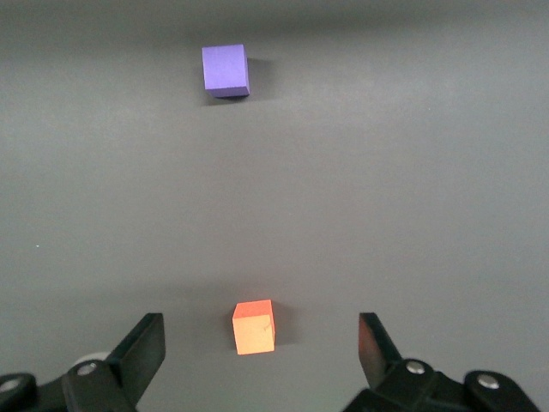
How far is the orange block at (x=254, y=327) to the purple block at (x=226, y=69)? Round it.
About 39 centimetres
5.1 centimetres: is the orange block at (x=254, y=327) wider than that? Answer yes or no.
Yes
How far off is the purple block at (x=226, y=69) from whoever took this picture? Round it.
About 48 centimetres
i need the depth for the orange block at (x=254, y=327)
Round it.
About 52 centimetres
